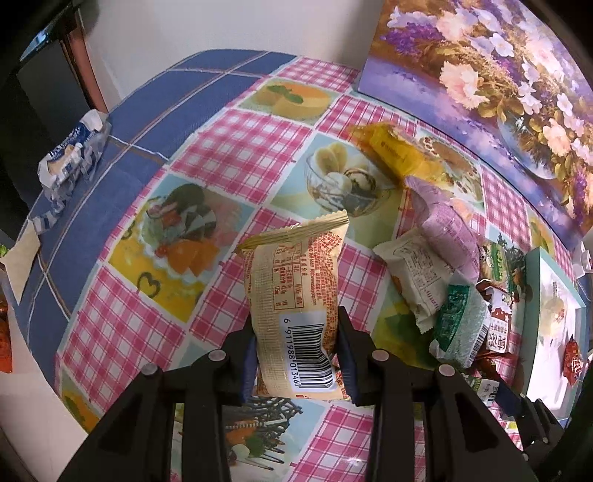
Measured from the camera, the point at [244, 108] is 0.26 m away.
From the lens, the point at [368, 250] is about 0.19 m away.
When the point at [130, 239] and the tan snack packet at [296, 292] are compared by camera distance, the farther is the point at [130, 239].
The camera sees the point at [230, 122] at a depth of 0.25 m.
Between the point at [480, 289] and the point at [206, 434], the one lying at greater depth is the point at [480, 289].
